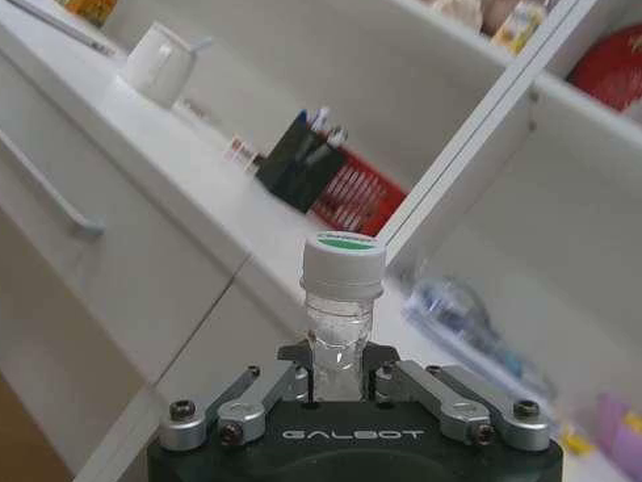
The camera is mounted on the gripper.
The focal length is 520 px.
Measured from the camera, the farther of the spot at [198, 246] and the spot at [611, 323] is the spot at [611, 323].
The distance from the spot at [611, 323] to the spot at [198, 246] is 0.69 metres.
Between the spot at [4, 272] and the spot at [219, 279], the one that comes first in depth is the spot at [219, 279].
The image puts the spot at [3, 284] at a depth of 1.16 metres.
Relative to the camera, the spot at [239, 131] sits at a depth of 1.11 metres.
